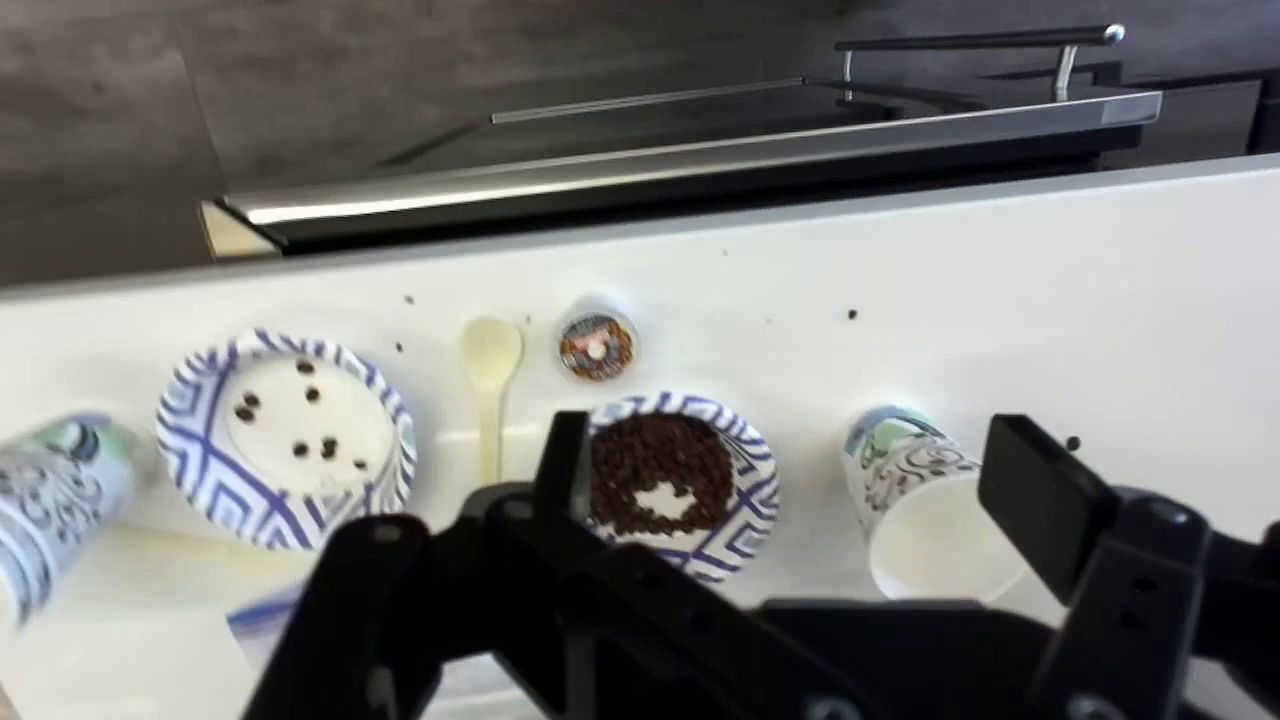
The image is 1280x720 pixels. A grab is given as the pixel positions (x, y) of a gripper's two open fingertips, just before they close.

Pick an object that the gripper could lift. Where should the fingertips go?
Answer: [[184, 339], [255, 388]]

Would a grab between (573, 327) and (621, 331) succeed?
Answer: No

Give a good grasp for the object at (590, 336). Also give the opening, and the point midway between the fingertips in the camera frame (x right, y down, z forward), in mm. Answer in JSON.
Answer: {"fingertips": [[539, 324], [654, 333]], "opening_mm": 67, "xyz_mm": [-27, -20, 425]}

